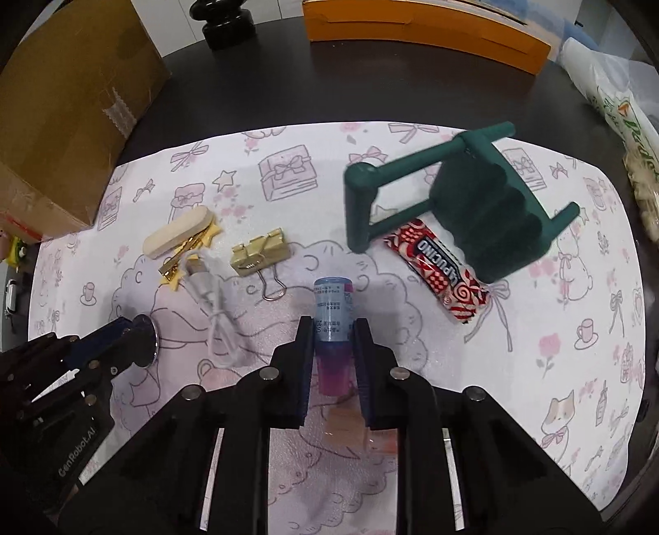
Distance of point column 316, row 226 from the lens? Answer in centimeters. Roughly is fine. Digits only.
15
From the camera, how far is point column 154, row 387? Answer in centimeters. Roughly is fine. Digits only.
12
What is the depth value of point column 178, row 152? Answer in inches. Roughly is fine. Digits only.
7
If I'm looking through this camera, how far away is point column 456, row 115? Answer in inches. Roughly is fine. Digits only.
7
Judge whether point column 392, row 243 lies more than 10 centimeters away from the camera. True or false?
true
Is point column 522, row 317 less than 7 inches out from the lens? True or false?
true
